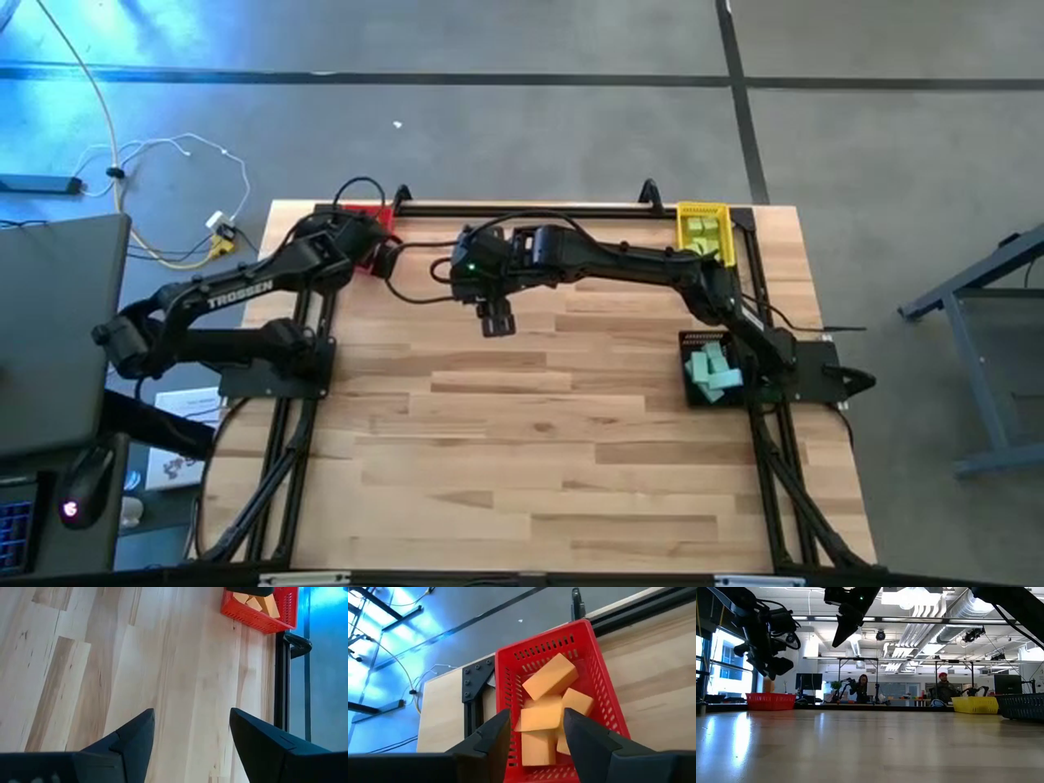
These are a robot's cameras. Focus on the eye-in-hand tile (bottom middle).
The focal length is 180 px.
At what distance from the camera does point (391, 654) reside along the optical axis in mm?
2093

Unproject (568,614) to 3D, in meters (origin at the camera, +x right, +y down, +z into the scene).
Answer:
(0.354, -0.560, 1.374)

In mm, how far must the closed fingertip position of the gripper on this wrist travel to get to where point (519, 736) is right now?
90

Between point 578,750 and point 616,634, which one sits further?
point 616,634

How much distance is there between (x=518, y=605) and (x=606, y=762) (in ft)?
5.769

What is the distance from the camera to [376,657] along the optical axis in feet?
7.345

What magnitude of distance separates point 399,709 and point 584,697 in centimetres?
187.6

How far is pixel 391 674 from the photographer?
1.921m

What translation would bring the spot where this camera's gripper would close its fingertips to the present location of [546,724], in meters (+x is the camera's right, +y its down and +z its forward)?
(0.013, 0.019, 0.068)

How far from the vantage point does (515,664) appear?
229mm

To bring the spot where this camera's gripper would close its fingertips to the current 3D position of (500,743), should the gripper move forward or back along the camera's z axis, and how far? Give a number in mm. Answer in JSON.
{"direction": "back", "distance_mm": 36}

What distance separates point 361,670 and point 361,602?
1276 millimetres

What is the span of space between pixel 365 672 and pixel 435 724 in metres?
2.653

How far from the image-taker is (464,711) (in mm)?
247

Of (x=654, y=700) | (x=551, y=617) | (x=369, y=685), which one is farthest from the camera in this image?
(x=369, y=685)

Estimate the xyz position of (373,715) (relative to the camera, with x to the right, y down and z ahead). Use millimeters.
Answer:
(-1502, 285, 1743)

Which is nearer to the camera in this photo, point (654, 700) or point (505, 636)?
point (654, 700)

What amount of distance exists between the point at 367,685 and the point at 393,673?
437mm

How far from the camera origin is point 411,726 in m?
1.451

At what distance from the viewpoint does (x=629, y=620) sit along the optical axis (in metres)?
0.218

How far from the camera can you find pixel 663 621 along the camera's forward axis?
0.677 feet

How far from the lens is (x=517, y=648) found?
21.1 centimetres

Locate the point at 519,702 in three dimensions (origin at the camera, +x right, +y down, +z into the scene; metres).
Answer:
(-0.004, 0.020, 0.217)

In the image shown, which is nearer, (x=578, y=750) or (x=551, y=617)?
(x=578, y=750)

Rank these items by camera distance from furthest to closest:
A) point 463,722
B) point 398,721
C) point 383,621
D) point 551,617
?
point 383,621, point 398,721, point 551,617, point 463,722

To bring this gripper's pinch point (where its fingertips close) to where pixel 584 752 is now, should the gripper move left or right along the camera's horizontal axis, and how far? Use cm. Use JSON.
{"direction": "right", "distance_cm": 1.7}

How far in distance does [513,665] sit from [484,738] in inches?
6.65
